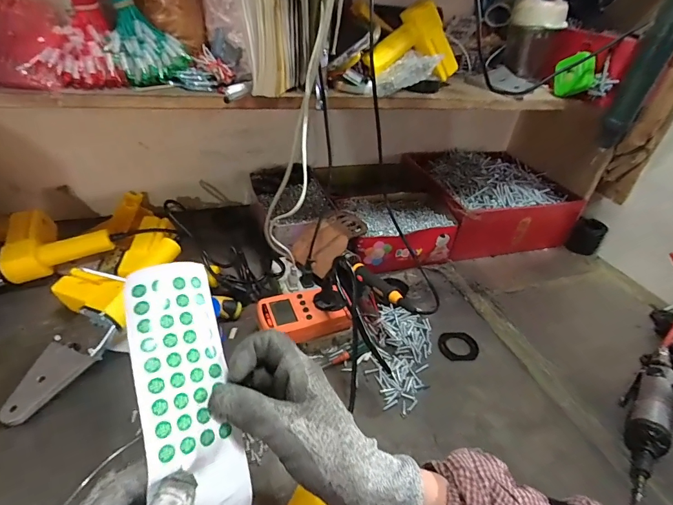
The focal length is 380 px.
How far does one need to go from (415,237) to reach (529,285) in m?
0.225

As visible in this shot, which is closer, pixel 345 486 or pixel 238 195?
pixel 345 486

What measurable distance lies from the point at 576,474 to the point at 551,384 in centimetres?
12.0

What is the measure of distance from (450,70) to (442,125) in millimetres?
242

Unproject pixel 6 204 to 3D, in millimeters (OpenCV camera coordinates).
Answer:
(-570, -83, 654)

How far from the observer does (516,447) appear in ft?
1.459

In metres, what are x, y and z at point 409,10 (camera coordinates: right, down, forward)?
(0.106, -0.354, 0.552)

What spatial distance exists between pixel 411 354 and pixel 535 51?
0.541 m

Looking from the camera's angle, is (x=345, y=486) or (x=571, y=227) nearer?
(x=345, y=486)

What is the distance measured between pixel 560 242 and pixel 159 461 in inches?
33.06

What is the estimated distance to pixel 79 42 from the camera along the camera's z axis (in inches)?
15.70

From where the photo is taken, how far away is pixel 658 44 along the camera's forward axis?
54.5cm

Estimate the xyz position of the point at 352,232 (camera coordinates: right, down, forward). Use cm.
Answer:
(2.7, -3.4, 63.5)

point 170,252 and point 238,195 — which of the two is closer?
point 170,252

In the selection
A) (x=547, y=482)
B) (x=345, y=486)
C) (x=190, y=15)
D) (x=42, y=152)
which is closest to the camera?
(x=345, y=486)

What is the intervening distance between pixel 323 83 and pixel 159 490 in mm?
449

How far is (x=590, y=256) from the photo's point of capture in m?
0.785

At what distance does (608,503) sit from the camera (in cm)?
40.3

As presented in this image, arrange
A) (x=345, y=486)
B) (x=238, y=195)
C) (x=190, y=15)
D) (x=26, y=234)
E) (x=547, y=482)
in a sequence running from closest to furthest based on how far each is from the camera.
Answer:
(x=345, y=486) → (x=547, y=482) → (x=190, y=15) → (x=26, y=234) → (x=238, y=195)

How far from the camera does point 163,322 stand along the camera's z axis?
0.252 meters

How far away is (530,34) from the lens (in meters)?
0.624

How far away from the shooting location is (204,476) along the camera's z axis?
0.787 feet

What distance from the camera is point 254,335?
27.8 centimetres
